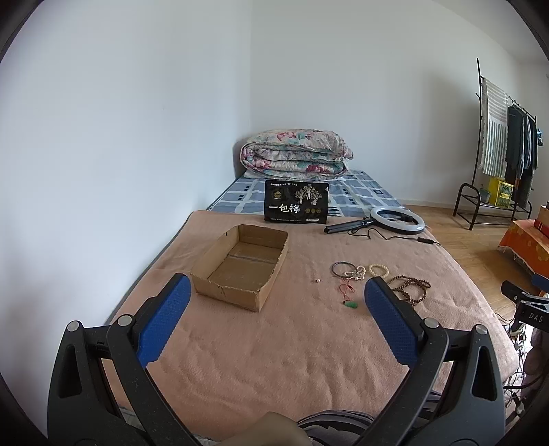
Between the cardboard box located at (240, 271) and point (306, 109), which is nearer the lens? cardboard box located at (240, 271)
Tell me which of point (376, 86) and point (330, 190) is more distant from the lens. point (376, 86)
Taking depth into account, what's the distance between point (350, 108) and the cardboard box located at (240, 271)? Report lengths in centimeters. 167.4
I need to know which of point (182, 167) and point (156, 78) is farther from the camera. point (182, 167)
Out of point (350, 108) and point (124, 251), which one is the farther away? point (350, 108)
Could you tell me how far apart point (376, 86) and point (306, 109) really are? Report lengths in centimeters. 69.2
